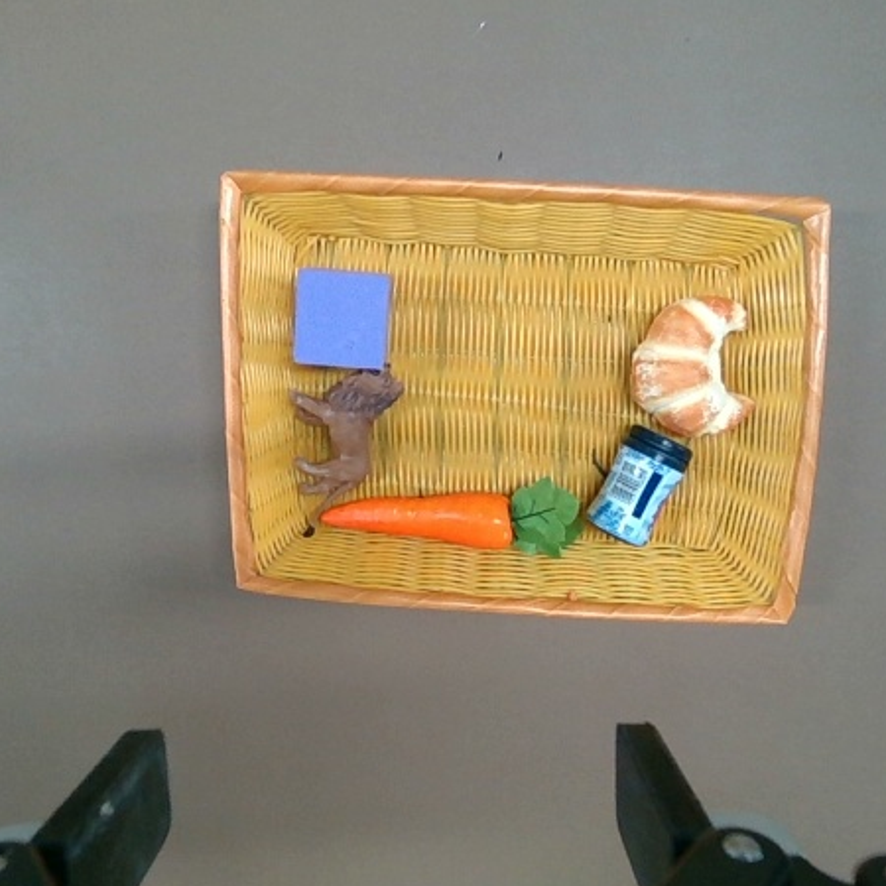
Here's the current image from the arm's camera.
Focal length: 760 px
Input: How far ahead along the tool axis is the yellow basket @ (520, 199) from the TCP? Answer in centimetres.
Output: Around 34.0cm
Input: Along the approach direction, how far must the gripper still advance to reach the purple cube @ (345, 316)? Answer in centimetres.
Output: Around 34.5cm
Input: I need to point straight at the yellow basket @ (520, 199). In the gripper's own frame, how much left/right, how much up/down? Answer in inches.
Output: 2.4in to the right / 7.3in up
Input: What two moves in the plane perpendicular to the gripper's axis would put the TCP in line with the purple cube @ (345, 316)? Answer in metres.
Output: 0.051m to the left / 0.114m up
